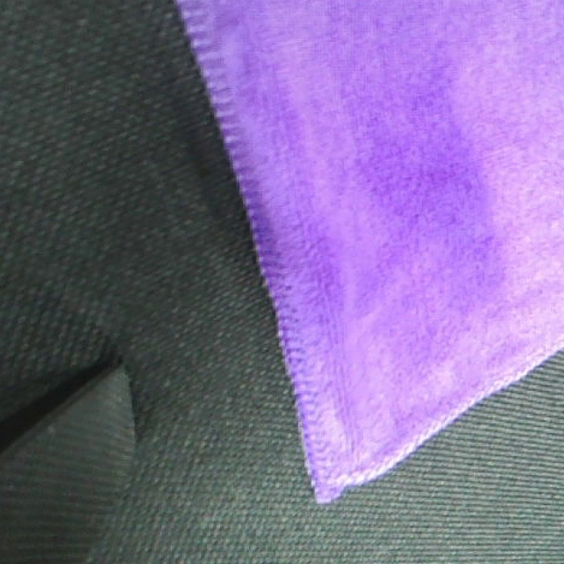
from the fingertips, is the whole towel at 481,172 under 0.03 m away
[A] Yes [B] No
B
